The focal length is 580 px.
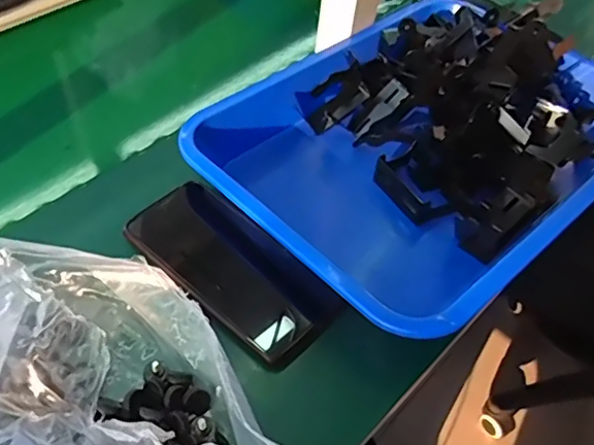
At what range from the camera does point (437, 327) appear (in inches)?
13.78

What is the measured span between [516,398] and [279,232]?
2.972 ft

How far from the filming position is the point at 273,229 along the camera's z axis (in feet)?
1.295

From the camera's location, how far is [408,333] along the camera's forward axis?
1.147ft

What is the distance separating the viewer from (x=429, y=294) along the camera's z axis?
460 mm

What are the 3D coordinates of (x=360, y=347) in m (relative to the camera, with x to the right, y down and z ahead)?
(0.045, 0.091, 0.413)

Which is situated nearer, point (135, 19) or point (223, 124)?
point (223, 124)

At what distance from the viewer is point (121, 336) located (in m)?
0.380

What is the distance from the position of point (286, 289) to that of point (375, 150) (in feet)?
0.506

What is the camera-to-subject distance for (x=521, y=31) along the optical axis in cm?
45.9

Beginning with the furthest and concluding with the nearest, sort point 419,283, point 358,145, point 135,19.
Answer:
1. point 135,19
2. point 358,145
3. point 419,283

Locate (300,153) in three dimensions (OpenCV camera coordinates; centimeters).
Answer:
(0.2, -6.0, 51.3)

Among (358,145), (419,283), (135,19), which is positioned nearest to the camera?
(419,283)

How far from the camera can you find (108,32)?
75.5 centimetres

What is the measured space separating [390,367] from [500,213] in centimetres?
14.4

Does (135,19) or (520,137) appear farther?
(135,19)

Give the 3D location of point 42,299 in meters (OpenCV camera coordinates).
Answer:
(-0.153, 0.046, 0.338)

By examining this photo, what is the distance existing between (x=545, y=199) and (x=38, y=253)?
0.370m

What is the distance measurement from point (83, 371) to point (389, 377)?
0.208 m

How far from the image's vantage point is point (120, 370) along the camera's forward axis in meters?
0.366

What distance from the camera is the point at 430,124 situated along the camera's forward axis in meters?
0.503

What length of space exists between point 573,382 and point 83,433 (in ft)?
3.472
